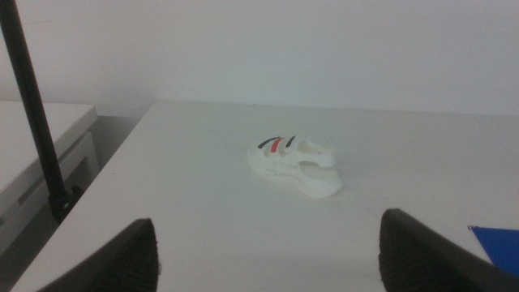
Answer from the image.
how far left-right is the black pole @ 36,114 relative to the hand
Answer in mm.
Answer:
Left: 243 millimetres.
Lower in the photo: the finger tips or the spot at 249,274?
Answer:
The spot at 249,274.
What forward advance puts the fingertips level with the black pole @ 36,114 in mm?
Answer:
284 millimetres.
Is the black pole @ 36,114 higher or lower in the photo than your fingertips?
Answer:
Higher.
